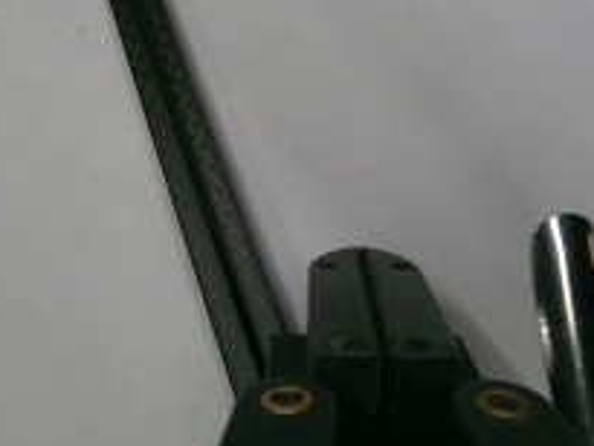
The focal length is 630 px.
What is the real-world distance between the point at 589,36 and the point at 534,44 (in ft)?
0.037

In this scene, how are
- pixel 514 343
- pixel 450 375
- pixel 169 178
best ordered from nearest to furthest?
pixel 450 375 < pixel 514 343 < pixel 169 178

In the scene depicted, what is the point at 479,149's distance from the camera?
12.2 cm

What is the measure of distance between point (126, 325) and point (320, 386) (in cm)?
5.6

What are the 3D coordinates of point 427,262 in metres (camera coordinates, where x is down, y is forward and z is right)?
(0.007, 0.114, 0.024)

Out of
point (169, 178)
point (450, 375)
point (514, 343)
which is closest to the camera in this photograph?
point (450, 375)

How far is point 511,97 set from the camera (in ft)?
0.412

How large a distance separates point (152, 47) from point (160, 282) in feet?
0.169

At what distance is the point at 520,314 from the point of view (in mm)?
108

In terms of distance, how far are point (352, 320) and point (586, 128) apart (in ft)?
0.236

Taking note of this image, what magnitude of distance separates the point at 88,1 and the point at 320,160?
6.5 centimetres

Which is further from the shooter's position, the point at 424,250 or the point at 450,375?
the point at 424,250

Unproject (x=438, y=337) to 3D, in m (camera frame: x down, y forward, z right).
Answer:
(0.014, 0.075, 0.017)

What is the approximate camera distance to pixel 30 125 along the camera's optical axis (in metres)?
0.130

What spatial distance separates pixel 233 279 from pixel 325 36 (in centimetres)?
5.6

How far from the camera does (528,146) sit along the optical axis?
0.122 m

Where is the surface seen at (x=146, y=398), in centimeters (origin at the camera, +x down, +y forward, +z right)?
(3.1, 10.8, -2.6)

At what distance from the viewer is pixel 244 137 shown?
12.6 centimetres

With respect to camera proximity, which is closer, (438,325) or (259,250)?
(438,325)

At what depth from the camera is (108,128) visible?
5.06 inches

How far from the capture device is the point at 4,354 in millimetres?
113

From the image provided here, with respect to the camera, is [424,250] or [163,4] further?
[163,4]

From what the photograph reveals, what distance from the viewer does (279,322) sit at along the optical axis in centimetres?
9.7
